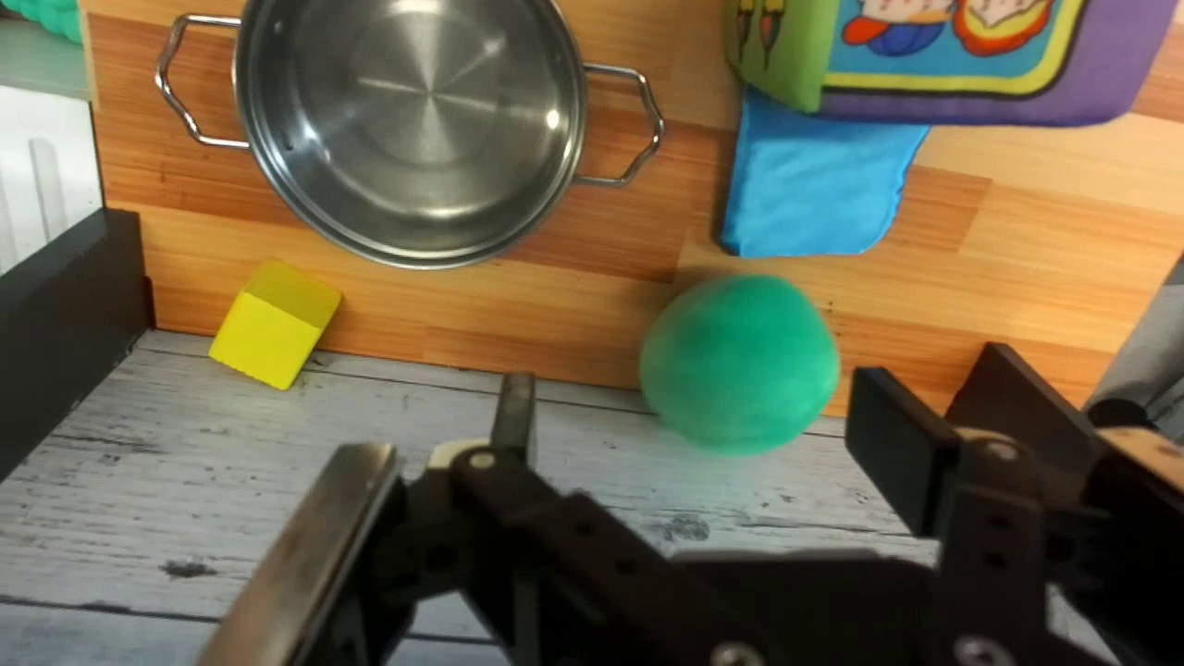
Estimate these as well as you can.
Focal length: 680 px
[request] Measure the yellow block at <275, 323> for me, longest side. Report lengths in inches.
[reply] Somewhere around 1.7 inches.
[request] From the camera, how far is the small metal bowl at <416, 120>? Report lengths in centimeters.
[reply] That's 22.3 centimeters.
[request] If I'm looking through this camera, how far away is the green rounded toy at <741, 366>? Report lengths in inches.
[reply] Somewhere near 8.6 inches.
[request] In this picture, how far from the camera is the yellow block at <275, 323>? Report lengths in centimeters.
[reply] It's roughly 23.2 centimeters from the lens.
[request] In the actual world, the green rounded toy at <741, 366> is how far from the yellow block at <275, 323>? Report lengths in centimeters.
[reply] It's about 15.8 centimeters.
